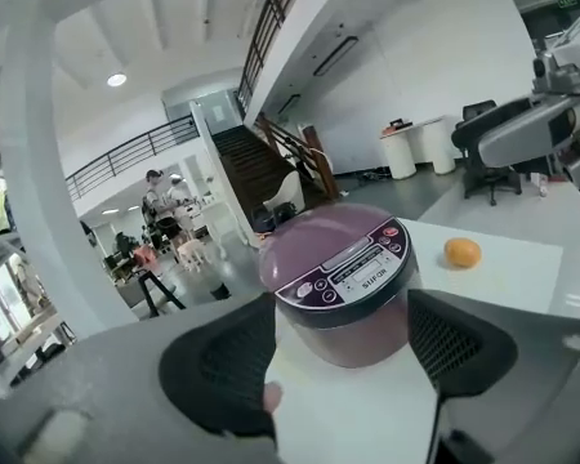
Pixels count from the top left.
please estimate depth for the cooker at pixel (x=342, y=288)
(1) 0.33 m
(2) 0.23 m
(2) 0.23 m
farther from camera: the surface at (x=420, y=39) or the orange at pixel (x=463, y=254)?
(1) the surface at (x=420, y=39)
(2) the orange at pixel (x=463, y=254)
(1) the surface at (x=420, y=39)
Work out how far the surface at (x=231, y=38) is from the camera's viewpoint.
(1) 8.99 m
(2) 13.14 m
(3) 6.16 m
(4) 4.22 m
(4) 4.22 m
Which one is deeper in the image, the surface at (x=339, y=151) or the surface at (x=347, y=39)?
(1) the surface at (x=339, y=151)
(2) the surface at (x=347, y=39)
(1) the surface at (x=339, y=151)
Quick one: depth of the surface at (x=463, y=169)?
(1) 1.73 m
(2) 2.69 m
(3) 0.72 m
(4) 1.12 m
(1) 1.73 m
Give me the depth of the surface at (x=182, y=228).
(1) 13.82 m
(2) 1.51 m
(3) 3.16 m
(4) 6.61 m
(3) 3.16 m
How far back from the lens is the surface at (x=262, y=179)?
(1) 40.12 m
(2) 3.89 m
(3) 18.44 m
(4) 8.47 m
(2) 3.89 m
